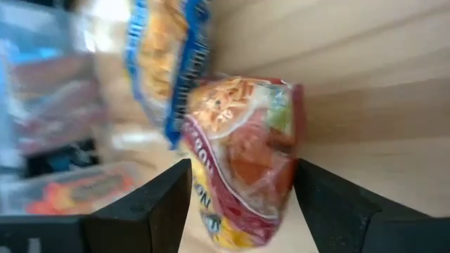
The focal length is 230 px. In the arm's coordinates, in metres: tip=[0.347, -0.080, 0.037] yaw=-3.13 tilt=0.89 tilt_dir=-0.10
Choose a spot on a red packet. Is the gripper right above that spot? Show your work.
Red packet: pixel (242, 158)
Spot straight below the gripper: (245, 166)
Offset right in the picture ≈ 0.004 m
Offset up in the picture ≈ 0.007 m
Picture right, in the arm's axes = (cos(yaw), sin(yaw)) = (cos(-3.13), sin(-3.13)) = (-1.000, -0.012)
Picture up, in the arm's axes = (-sin(yaw), cos(yaw)) = (0.012, -1.000)
Move = offset right × picture right + offset up × picture up = 0.004 × (-1.000, -0.012) + 0.007 × (0.012, -1.000) = (-0.004, -0.007) m
New position = tip + move = (0.347, -0.080) + (-0.004, -0.007) = (0.343, -0.087) m
Length of the move = √((-0.004)² + (-0.007)²) = 0.008 m
Lined up (within 0.02 m)? 0.008 < 0.02, so yes
